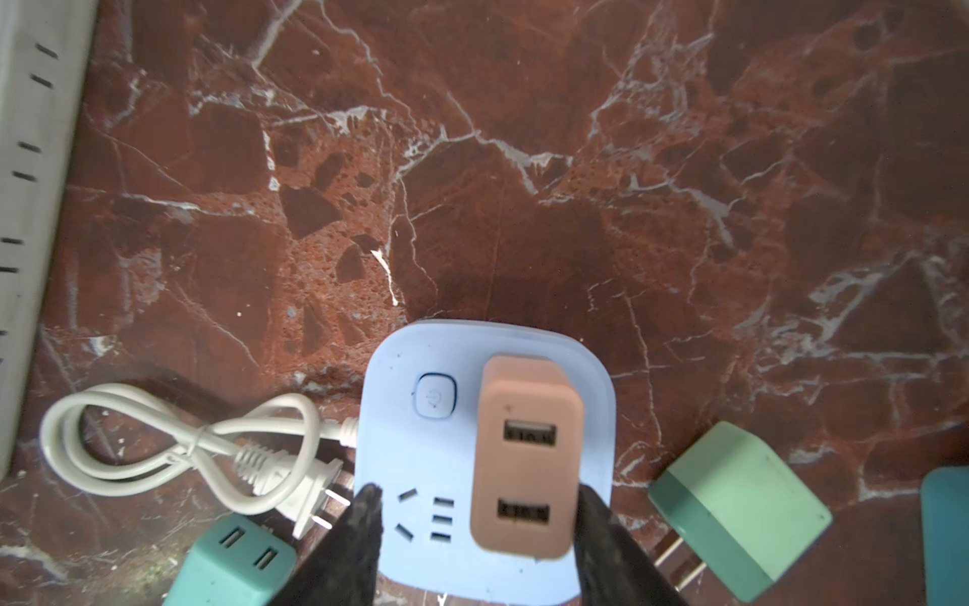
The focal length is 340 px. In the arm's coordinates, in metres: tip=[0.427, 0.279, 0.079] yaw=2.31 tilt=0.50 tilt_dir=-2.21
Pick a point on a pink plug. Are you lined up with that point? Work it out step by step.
Pink plug: pixel (526, 456)
Where the gripper would land: (467, 500)
Gap right in the image ≈ 0.016 m
Gap up in the image ≈ 0.016 m
Image right, in the arm's axes = (cos(yaw), sin(yaw)) = (cos(2.31), sin(2.31)) = (-0.674, 0.739)
Image up, in the arm's axes = (-sin(yaw), cos(yaw)) = (-0.739, -0.674)
Move = gap right × image right + gap up × image up = 0.016 × (-0.674, 0.739) + 0.016 × (-0.739, -0.674) = (-0.023, 0.001) m
Goal = tip + move = (0.427, 0.279) + (-0.023, 0.001) = (0.404, 0.280) m
Length of the move = √((-0.023)² + 0.001²) = 0.023 m
Lined up (within 0.02 m)? 0.023 ≥ 0.02, so no
